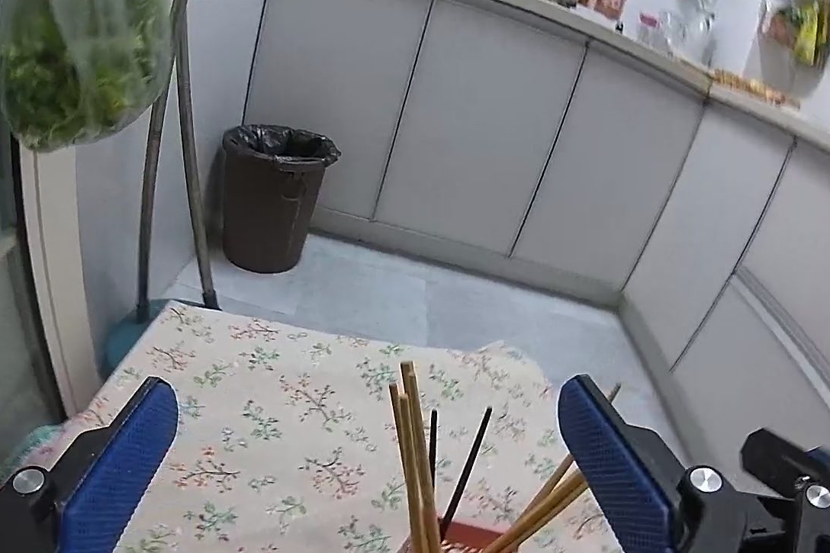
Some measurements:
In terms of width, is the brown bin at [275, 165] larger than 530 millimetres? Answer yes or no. No
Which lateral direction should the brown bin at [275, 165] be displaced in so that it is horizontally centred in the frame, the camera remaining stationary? Right
